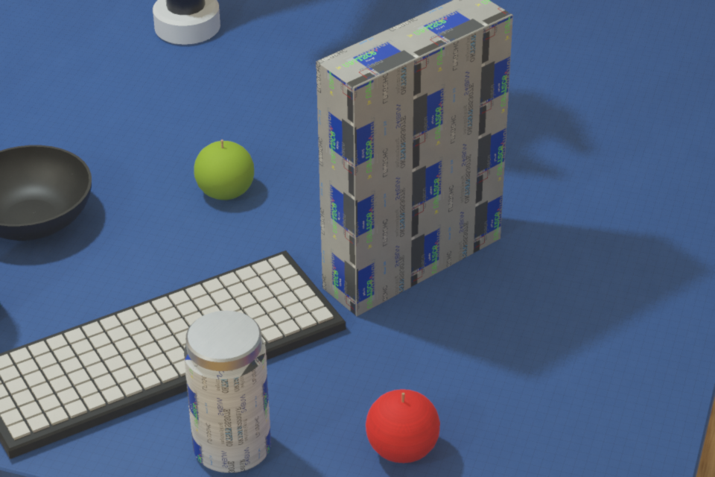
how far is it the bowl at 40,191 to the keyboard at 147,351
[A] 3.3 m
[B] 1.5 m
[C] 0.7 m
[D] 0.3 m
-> [D]
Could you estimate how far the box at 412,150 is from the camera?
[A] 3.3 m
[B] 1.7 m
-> [B]
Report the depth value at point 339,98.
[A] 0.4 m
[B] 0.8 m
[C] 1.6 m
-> [C]
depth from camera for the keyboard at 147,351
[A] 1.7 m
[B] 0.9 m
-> [A]
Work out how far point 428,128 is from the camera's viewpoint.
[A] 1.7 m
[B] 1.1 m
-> [A]
